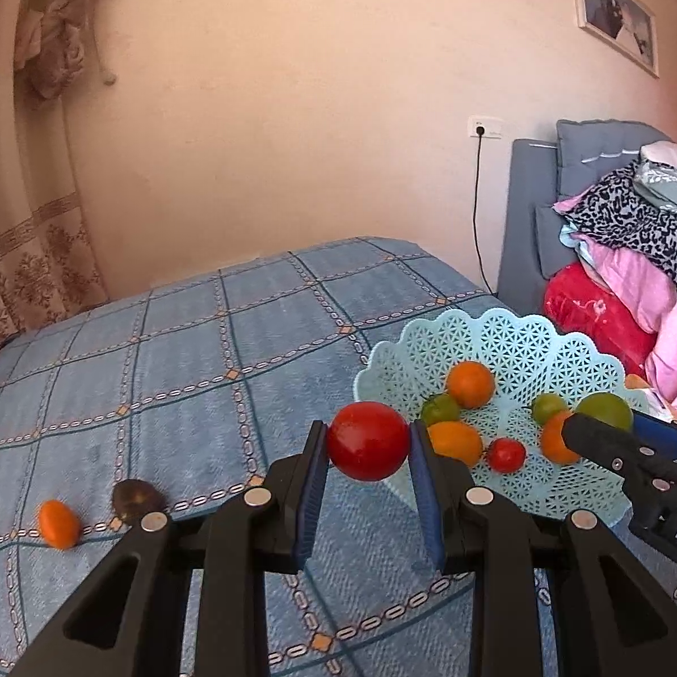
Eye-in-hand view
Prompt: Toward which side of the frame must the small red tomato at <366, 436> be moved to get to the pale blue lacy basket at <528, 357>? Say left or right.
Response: right

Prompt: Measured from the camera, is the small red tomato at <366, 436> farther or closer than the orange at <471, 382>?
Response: closer

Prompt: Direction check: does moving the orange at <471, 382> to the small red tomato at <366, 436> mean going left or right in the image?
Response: left

